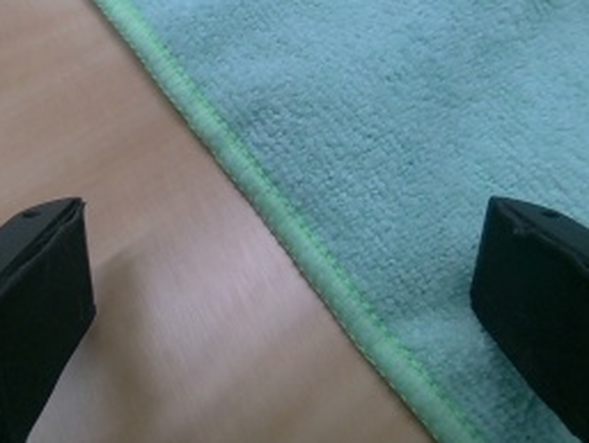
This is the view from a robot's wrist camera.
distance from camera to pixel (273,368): 9.9 cm.
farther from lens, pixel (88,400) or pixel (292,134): Pixel (292,134).
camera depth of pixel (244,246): 10.9 cm.
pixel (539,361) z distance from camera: 7.8 cm.
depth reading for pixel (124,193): 11.3 cm.
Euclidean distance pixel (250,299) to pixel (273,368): 1.5 cm.
